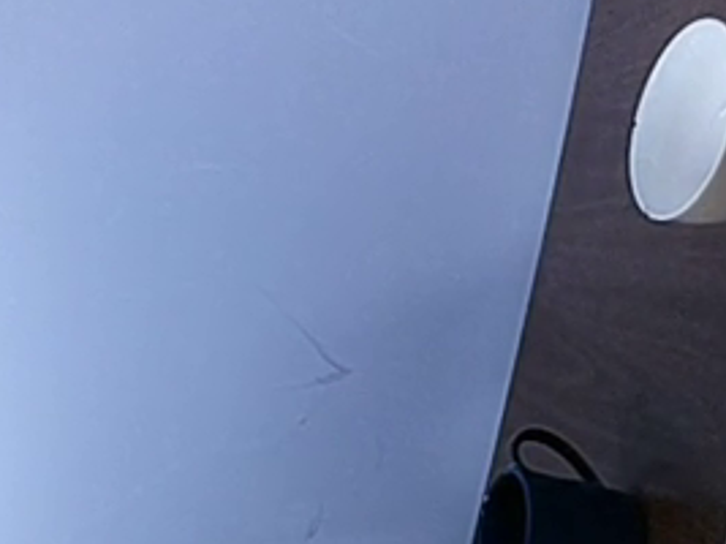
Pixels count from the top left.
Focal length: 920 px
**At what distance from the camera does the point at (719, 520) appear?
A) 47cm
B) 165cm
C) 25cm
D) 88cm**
A) 47cm

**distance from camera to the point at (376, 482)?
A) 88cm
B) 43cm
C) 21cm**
A) 88cm

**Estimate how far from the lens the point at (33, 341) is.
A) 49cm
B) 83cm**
B) 83cm

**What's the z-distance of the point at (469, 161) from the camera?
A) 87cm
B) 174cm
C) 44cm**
A) 87cm

